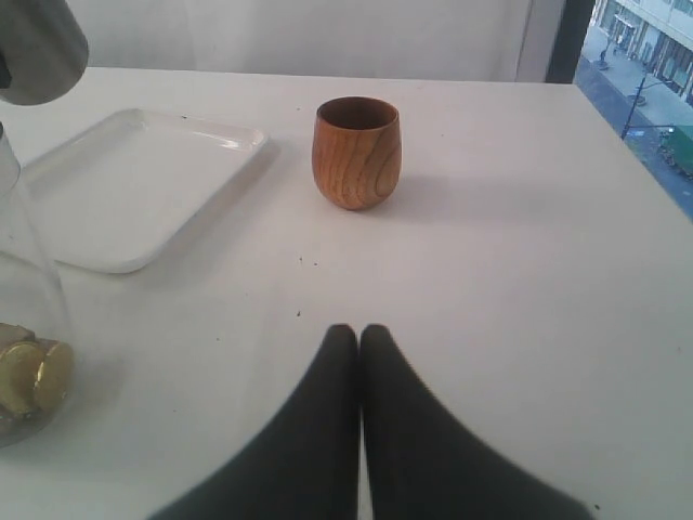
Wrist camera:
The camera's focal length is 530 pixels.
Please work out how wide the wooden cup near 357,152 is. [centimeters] approx. 7.3 cm
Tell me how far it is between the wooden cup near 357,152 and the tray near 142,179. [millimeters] approx. 212 mm
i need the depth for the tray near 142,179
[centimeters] approx. 49.4 cm
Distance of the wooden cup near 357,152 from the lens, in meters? approx. 0.416 m
